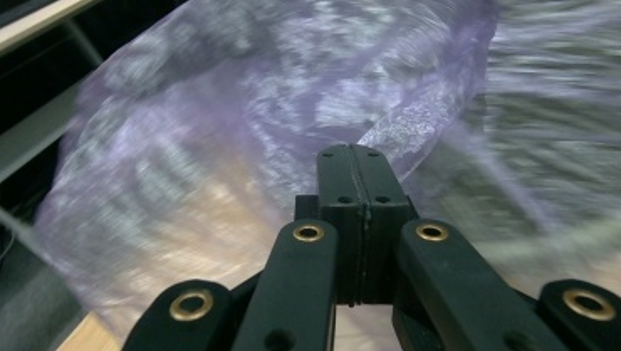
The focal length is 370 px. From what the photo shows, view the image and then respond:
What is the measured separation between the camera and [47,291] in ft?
4.473

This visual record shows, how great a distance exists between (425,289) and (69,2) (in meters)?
1.717

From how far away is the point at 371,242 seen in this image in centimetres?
8.7

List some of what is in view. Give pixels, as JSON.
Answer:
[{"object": "film", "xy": [282, 96]}]

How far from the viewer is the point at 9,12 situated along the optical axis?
1383 millimetres

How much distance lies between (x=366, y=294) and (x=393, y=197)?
0.026 m

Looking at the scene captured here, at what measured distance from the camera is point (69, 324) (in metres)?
1.231

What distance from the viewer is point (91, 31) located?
1.878 metres

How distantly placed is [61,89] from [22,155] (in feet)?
1.188

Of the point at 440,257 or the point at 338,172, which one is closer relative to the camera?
the point at 440,257

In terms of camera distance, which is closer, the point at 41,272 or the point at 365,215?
the point at 365,215

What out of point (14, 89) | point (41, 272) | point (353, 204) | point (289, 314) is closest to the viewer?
point (289, 314)

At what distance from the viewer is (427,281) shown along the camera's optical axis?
6.4 cm

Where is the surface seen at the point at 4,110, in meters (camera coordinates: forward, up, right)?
(1.595, 0.284, -1.327)

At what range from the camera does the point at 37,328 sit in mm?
1258

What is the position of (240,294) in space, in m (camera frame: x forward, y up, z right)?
(0.069, -0.022, -0.013)

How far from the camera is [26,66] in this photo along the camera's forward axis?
5.323 feet
